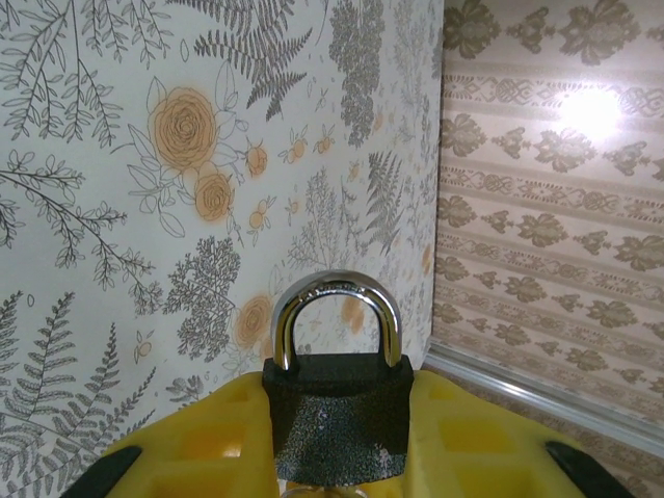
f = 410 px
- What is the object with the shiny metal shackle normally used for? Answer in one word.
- Locking
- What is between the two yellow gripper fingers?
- A black padlock is between the two yellow fingers.
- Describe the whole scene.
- A black padlock with a shiny metal shackle is held between two yellow gripper fingers. Behind it is a pale surface printed with grey ferns, leafy sprigs and orange flowers. To the right is a beige and brown patterned surface with a bright spot of light on it.
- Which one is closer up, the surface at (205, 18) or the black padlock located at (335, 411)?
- The black padlock located at (335, 411)
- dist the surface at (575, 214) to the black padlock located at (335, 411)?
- Approximately 60.4cm
